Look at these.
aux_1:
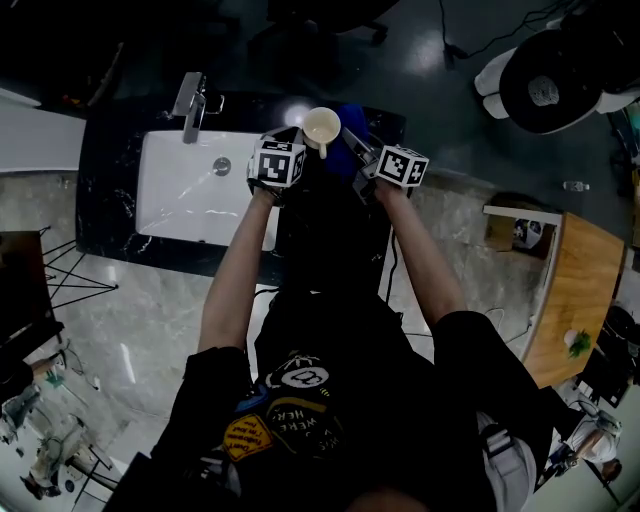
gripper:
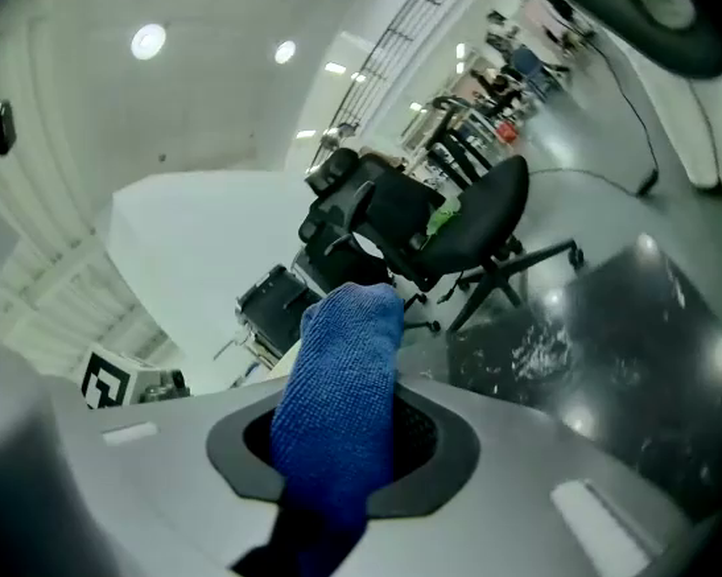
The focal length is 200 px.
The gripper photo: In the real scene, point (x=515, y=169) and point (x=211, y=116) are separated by 5.93 m, point to point.
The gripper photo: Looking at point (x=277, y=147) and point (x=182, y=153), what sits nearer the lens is point (x=182, y=153).
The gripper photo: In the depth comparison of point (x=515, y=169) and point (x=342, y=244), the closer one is point (x=515, y=169).
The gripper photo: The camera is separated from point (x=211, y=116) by 2.99 m.
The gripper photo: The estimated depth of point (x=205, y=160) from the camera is 3.78 m.
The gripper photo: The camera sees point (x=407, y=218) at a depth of 0.90 m.
